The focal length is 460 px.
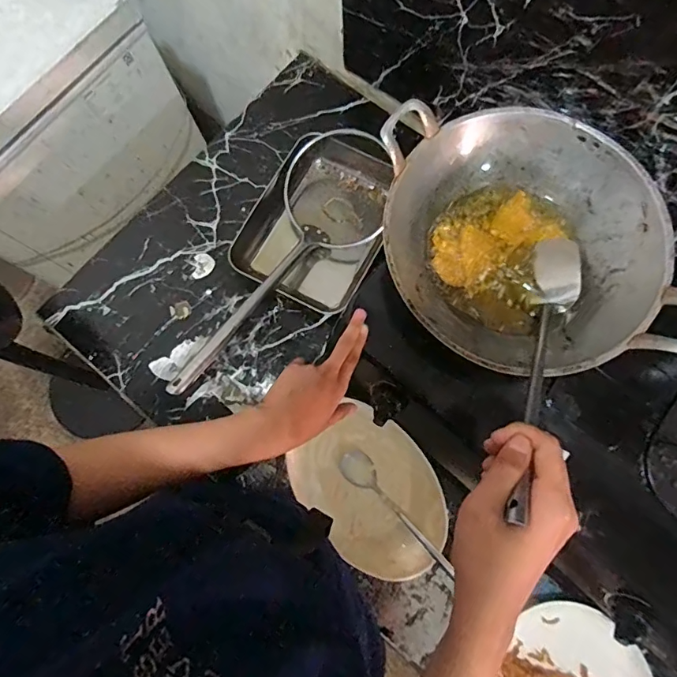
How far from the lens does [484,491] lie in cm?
32.2

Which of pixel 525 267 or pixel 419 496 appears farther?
pixel 419 496

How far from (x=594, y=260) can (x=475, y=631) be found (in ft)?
1.331

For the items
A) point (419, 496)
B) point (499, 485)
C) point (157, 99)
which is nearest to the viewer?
point (499, 485)

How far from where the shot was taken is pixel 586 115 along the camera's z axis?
498 millimetres

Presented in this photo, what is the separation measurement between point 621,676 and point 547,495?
448 millimetres

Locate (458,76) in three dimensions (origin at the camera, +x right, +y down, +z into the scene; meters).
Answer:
(0.157, -0.342, 0.579)

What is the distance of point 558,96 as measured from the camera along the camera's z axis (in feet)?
1.658

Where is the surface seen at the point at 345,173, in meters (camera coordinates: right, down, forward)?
(0.013, -0.267, 0.731)

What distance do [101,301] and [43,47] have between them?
0.413 meters

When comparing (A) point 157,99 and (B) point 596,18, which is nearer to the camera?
(B) point 596,18

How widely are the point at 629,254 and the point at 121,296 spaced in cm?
68.2

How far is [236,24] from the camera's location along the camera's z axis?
856 millimetres

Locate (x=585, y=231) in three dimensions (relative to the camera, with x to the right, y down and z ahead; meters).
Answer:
(0.292, -0.127, 0.533)

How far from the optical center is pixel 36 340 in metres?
1.497

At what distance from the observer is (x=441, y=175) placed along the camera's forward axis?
52.7 cm

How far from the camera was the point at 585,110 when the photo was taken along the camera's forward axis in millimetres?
494

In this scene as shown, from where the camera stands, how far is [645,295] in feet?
1.515

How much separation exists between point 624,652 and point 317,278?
62.1 centimetres

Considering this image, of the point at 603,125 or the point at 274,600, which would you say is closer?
the point at 274,600

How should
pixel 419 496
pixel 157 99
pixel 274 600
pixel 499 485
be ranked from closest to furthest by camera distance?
pixel 499 485
pixel 274 600
pixel 419 496
pixel 157 99

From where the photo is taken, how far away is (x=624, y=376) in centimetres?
52.4

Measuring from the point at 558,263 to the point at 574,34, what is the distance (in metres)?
0.290
